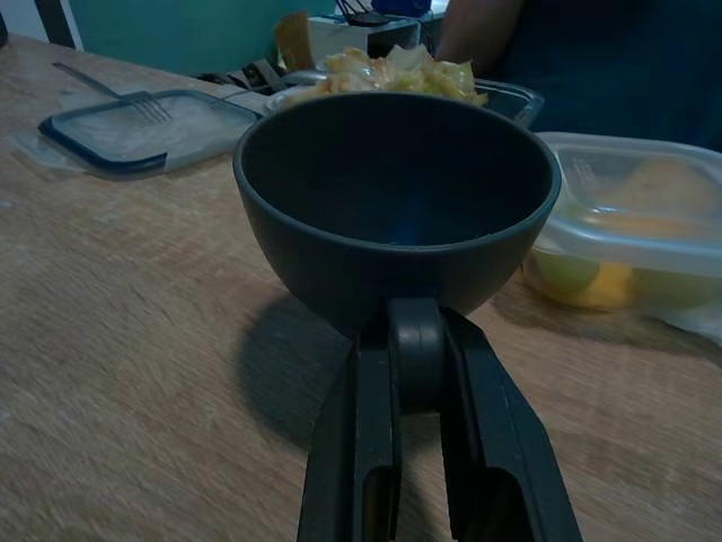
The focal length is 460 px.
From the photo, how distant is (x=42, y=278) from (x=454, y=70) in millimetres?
281

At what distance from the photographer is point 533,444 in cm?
6.9

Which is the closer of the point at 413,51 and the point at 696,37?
the point at 413,51

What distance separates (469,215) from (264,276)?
0.356 ft

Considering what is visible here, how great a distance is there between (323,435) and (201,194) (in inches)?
9.85

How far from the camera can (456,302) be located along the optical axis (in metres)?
0.116

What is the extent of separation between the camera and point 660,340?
197 mm

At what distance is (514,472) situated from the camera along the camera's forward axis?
6.5 centimetres

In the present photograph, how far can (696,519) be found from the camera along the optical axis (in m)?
0.137

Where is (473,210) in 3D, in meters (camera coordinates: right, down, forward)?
(0.041, -0.021, 0.166)

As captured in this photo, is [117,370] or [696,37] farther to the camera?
[696,37]

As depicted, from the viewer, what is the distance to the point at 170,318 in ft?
0.653

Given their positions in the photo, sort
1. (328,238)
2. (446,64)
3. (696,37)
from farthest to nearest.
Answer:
(696,37) > (446,64) > (328,238)

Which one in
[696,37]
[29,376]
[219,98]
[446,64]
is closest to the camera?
[29,376]

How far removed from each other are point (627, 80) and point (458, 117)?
472mm

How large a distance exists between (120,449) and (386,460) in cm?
12.2

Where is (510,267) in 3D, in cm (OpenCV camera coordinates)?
(3.9, 0.0, 11.9)

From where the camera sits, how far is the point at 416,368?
0.090m

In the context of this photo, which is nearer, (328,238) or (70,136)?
(328,238)

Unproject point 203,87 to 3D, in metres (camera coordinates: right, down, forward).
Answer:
(-0.168, -0.190, 0.475)

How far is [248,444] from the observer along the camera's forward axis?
152mm

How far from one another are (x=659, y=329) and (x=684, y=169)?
0.094 metres

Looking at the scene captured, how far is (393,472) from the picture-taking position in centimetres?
6.7
